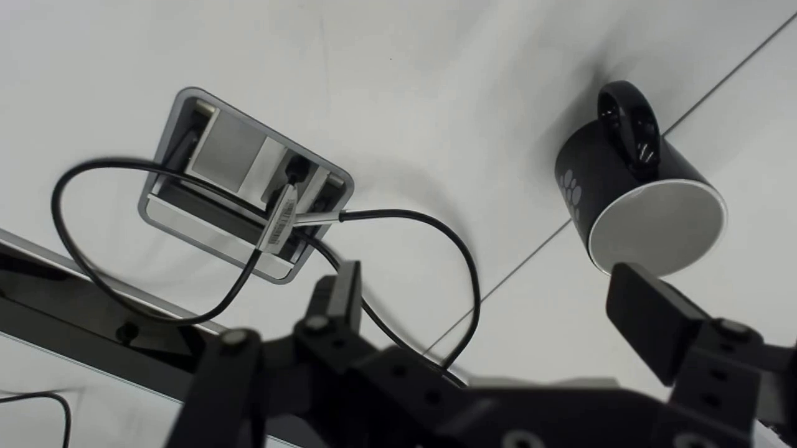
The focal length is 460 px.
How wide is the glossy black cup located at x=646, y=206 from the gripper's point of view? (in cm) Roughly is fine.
Close to 8 cm.
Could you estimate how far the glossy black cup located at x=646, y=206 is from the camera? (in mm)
I'd estimate 294 mm.
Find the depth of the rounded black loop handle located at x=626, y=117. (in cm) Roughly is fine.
The rounded black loop handle located at x=626, y=117 sits about 27 cm away.
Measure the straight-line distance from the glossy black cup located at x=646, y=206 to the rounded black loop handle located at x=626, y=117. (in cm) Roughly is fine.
Roughly 6 cm.
